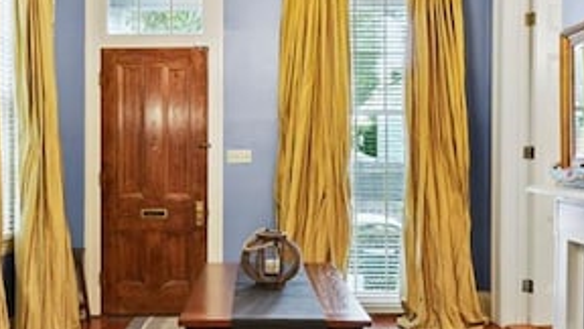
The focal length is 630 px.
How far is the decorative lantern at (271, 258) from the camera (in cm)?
264.5
